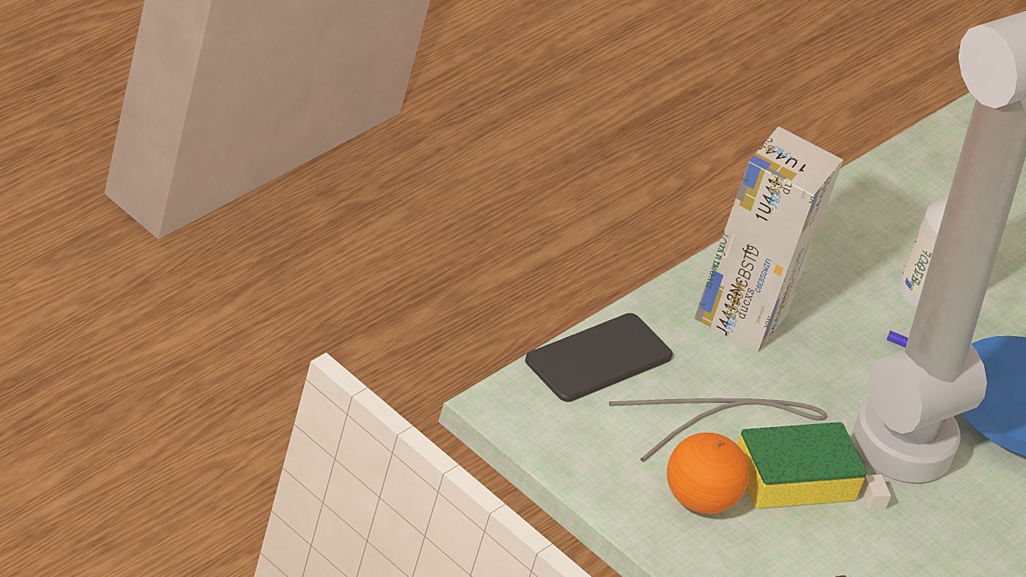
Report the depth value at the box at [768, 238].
Depth: 4.12 m.
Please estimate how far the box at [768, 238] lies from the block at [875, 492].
~0.27 m
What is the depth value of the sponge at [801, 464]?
About 4.04 m from the camera.
